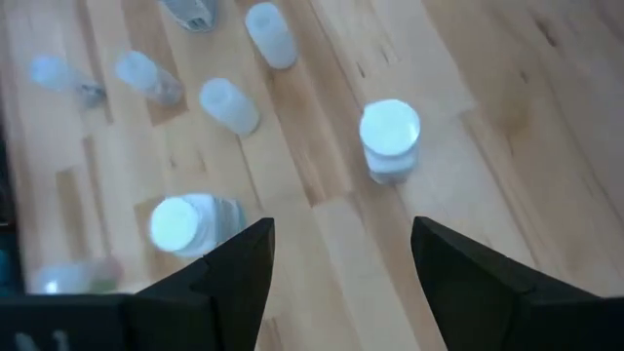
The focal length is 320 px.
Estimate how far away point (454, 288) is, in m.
0.079
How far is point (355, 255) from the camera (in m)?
0.277
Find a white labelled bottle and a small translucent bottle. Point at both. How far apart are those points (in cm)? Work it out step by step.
White labelled bottle: pixel (224, 101), depth ~ 26.3 cm
Small translucent bottle: pixel (141, 73), depth ~ 28.9 cm
Gap across the image ~ 9.1 cm
Depth gap = 28.9 - 26.3 = 2.6 cm
Total distance = sqrt(gap across the image**2 + depth gap**2) = sqrt(9.1**2 + 2.6**2) = 9.5 cm
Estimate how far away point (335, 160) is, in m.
0.297
